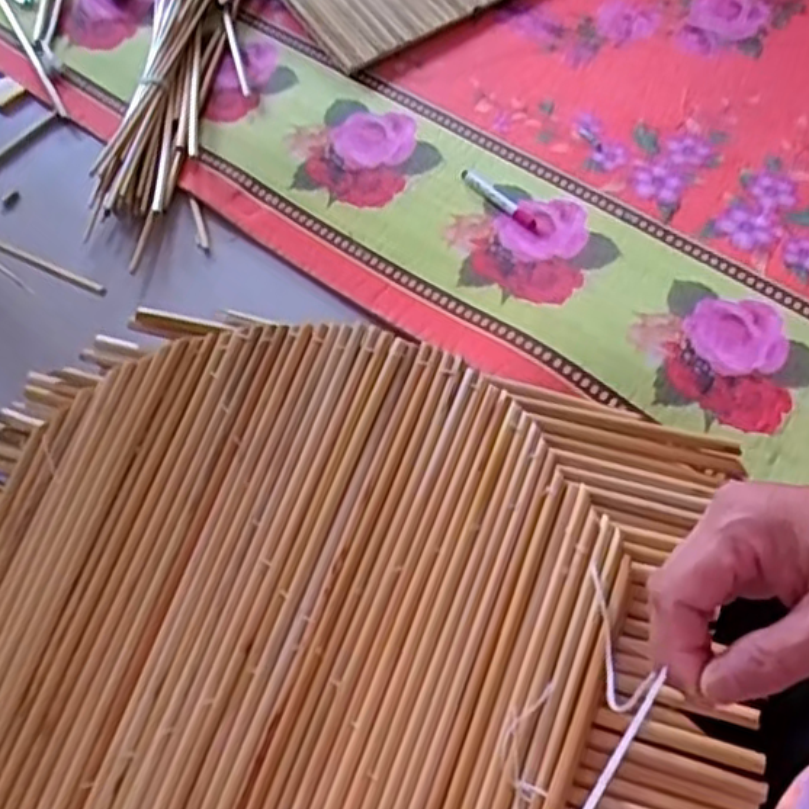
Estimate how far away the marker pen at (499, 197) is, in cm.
97.2
